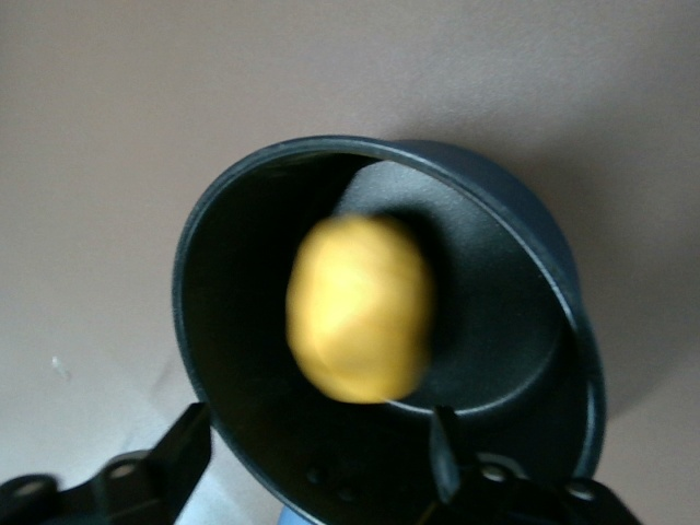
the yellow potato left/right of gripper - Right
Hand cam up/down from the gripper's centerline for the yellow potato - Up
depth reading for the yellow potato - 160 millimeters
